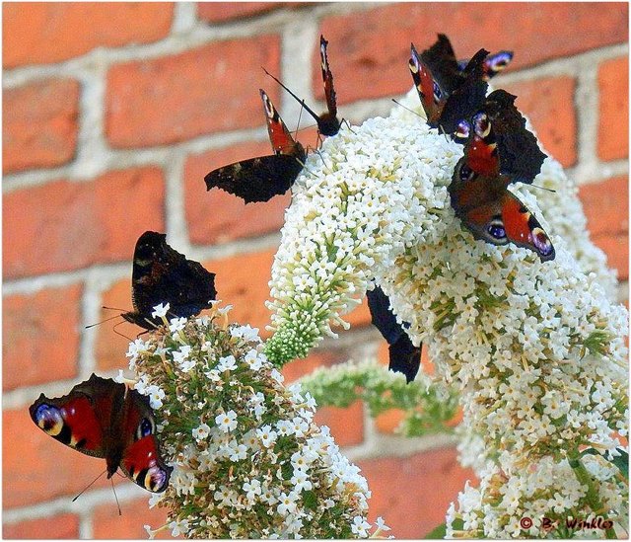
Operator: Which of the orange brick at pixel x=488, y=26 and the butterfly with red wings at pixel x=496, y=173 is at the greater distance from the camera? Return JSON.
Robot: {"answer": "orange brick"}
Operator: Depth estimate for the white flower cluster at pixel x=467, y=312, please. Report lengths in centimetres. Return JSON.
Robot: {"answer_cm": 53.7}
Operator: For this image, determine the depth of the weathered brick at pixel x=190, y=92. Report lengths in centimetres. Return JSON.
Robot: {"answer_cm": 95.0}
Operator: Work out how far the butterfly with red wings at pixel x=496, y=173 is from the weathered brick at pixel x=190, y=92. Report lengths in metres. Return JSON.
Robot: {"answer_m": 0.463}
